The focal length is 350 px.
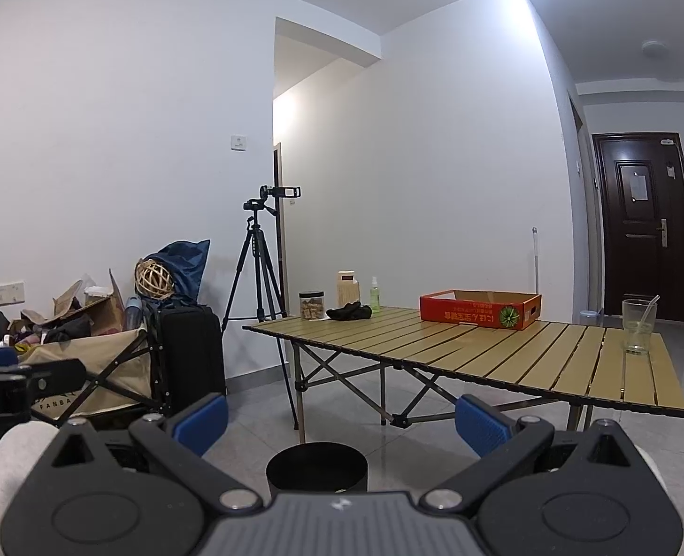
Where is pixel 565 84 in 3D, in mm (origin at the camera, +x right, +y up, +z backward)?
(1805, 1640, -2098)

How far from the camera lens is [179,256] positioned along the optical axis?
145.5 cm

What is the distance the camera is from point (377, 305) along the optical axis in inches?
50.17

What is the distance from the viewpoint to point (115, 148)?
4.465 ft

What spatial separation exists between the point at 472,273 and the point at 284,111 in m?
2.886

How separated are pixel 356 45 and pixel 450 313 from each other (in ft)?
8.223

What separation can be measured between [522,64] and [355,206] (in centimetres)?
181.2

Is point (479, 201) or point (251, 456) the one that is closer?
point (251, 456)

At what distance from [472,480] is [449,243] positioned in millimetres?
2387

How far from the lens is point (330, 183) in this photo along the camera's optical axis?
319.8 centimetres

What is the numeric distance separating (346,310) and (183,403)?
2.510 feet

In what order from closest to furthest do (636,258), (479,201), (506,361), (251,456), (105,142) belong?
(506,361) < (251,456) < (105,142) < (479,201) < (636,258)

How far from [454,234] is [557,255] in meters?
0.734

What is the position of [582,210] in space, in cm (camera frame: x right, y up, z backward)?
(166.0, 51.3, -198.2)

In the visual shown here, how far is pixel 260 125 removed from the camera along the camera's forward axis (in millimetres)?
1906

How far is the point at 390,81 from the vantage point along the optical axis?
8.442 ft

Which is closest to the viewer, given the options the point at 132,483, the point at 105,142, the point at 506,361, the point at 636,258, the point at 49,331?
the point at 132,483

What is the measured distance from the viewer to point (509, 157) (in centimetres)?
193.6

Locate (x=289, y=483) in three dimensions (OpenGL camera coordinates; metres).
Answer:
(-0.126, -0.480, -0.714)

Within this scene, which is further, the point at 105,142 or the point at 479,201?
the point at 479,201

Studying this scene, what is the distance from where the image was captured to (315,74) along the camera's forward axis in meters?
3.275

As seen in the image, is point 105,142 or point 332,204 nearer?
point 105,142

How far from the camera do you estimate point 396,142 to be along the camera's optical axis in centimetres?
258.7
